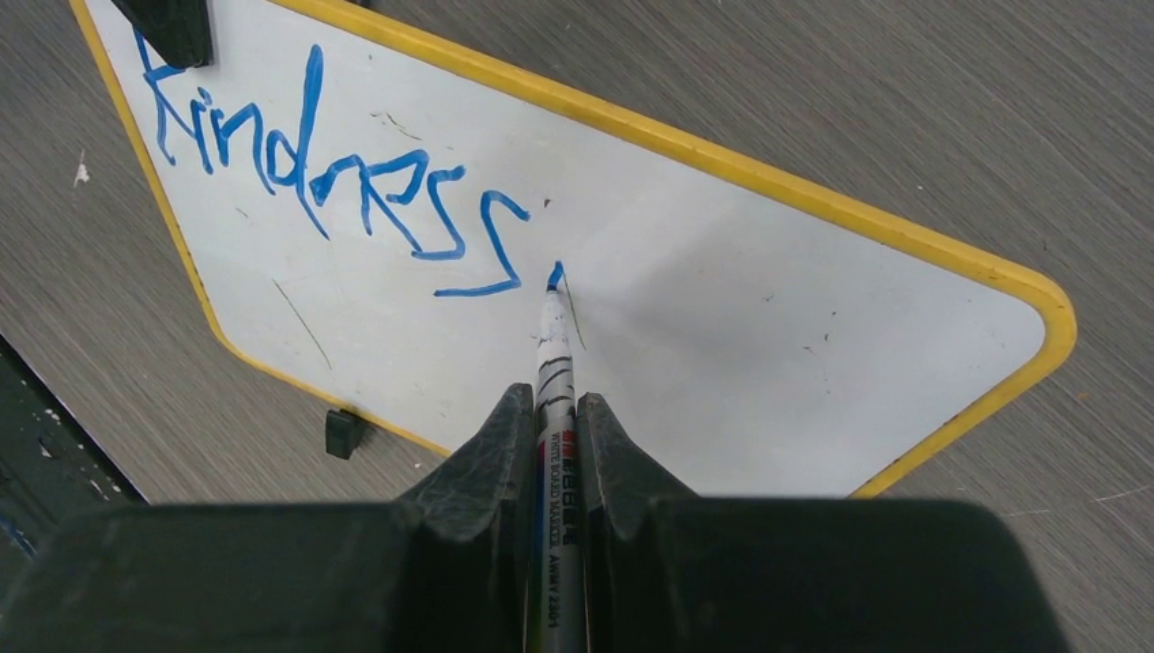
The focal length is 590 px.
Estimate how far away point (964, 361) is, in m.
0.154
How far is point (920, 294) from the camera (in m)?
0.147
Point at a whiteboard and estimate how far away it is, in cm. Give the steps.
Pixel: (383, 173)
Edges: (126, 123), (946, 442)
Size in the image = sqrt((946 - 126)**2 + (442 - 123)**2) = 880 px
Real size ~ 29.9 cm
Depth = focal length * real size / size in the image = 590 * 29.9 / 880 = 20.0 cm
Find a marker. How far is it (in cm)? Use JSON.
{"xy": [554, 618], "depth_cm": 9.0}
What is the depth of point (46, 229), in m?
0.348
